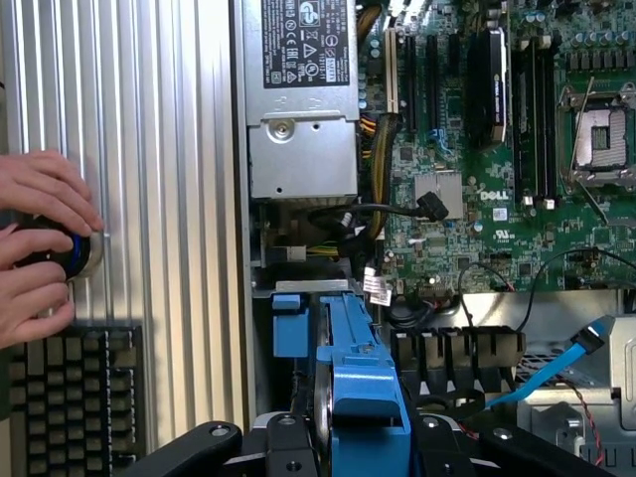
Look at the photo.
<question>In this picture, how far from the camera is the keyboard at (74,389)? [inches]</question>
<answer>Approx. 14.7 inches.</answer>
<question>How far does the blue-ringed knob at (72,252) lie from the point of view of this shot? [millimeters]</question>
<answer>Approx. 369 millimeters.</answer>
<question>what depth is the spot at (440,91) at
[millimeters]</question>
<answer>Approx. 372 millimeters.</answer>
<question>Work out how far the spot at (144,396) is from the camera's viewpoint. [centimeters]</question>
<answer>Approx. 40.1 centimeters.</answer>
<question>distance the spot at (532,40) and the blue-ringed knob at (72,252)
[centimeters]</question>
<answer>Approx. 47.3 centimeters.</answer>
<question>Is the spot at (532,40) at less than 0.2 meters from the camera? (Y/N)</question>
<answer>N.</answer>
